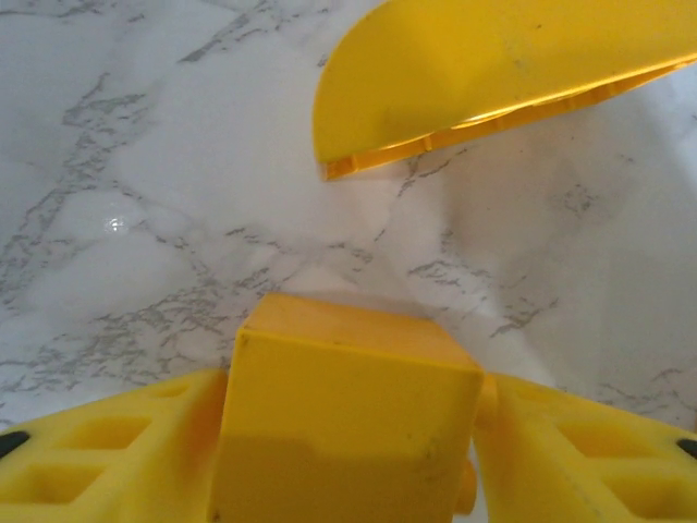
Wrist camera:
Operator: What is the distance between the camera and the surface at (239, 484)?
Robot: 0.065 m
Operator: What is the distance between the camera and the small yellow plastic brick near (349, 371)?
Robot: 0.064 m
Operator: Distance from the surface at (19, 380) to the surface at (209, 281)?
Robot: 0.048 m
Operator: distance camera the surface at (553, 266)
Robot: 0.096 m
